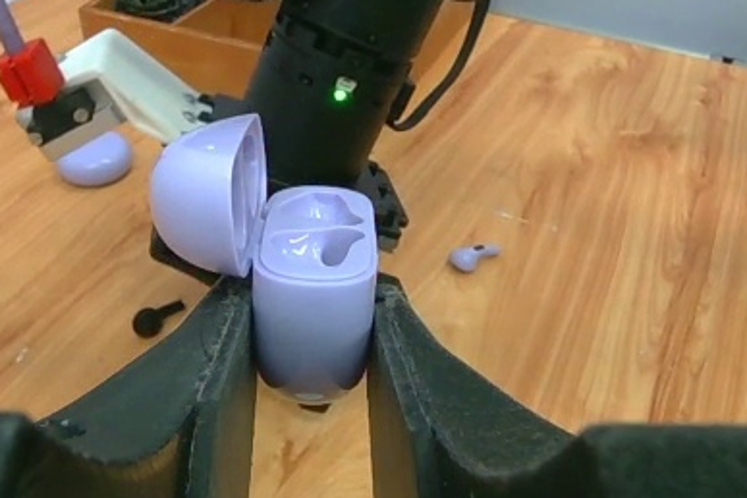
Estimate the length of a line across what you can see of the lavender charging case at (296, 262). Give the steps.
True span: about 4.7 cm
Edge pixels: (200, 130), (366, 358)
Span in the image = sqrt((366 - 200)^2 + (358 - 130)^2) = 282 px
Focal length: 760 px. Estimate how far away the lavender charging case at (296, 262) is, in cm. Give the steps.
Distance from the camera = focal length * true span / span in the image = 760 * 4.7 / 282 = 12.7 cm
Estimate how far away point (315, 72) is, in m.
0.27
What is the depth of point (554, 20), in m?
0.79
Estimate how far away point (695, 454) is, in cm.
3.3
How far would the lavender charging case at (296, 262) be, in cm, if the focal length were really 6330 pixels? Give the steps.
Distance from the camera = focal length * true span / span in the image = 6330 * 4.7 / 282 = 105.5 cm
